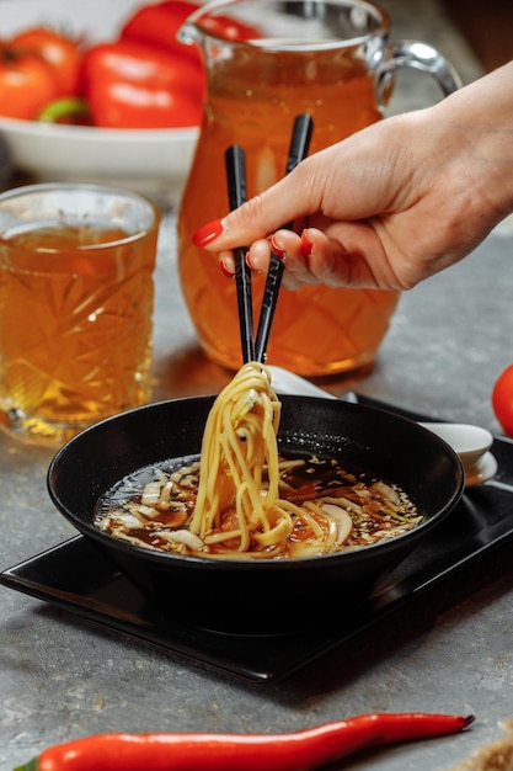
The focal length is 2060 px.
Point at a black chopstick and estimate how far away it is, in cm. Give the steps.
Pixel: (274, 261)
Endpoints: (257, 360), (304, 113)
Span in pixels = √((304 - 257)² + (360 - 113)²) = 251 px
Actual span ≈ 10.5 cm
Distance = focal length × actual span / span in pixels = 2060 × 10.5 / 251 = 86.2 cm
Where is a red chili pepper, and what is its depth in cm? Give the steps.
Pixel: (245, 745)
Endpoints: (20, 767), (470, 719)
Span in pixels = √((470 - 20)² + (767 - 719)²) = 453 px
Actual span ≈ 15.4 cm
Distance = focal length × actual span / span in pixels = 2060 × 15.4 / 453 = 70.0 cm
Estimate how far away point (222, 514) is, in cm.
79.8
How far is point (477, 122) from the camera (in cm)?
87.3
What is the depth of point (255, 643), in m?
0.751
